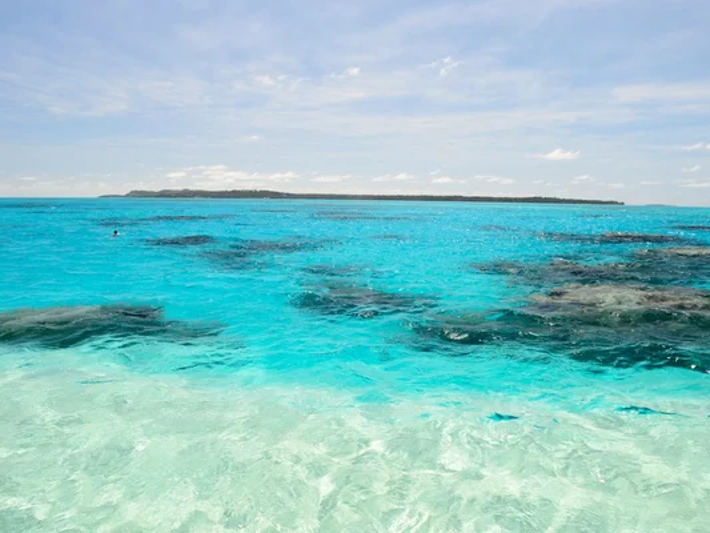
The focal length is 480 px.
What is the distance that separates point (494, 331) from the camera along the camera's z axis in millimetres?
13354

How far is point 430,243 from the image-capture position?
43583 millimetres

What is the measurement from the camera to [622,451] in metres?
7.01

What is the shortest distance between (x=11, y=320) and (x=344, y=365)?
9790 mm

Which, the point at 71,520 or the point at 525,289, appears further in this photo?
the point at 525,289

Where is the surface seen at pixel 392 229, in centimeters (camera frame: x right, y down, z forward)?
(481, -469, 6189)

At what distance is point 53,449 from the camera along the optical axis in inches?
281

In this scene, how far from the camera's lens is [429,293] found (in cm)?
1887

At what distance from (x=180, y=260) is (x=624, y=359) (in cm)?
2432

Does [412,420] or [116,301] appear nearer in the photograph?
[412,420]

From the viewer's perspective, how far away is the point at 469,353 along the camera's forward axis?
11.7 meters

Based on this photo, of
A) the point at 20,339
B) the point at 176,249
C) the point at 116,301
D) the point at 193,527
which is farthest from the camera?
the point at 176,249

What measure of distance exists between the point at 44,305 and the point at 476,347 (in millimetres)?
14810

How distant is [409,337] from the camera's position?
13082mm

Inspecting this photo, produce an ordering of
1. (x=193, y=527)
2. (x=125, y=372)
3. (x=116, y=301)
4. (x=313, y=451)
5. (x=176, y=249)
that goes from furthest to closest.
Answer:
(x=176, y=249) → (x=116, y=301) → (x=125, y=372) → (x=313, y=451) → (x=193, y=527)

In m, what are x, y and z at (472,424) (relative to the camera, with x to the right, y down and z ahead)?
(1.97, 2.64, 8.04)

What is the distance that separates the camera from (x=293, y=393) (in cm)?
950

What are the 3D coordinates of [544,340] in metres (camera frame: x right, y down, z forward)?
(4.92, 1.92, 12.44)

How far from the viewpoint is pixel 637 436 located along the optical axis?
24.5ft

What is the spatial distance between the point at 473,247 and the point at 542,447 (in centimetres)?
3294

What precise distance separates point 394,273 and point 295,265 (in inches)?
239

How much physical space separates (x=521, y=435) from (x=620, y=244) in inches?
1540

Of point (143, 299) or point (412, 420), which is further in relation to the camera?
point (143, 299)
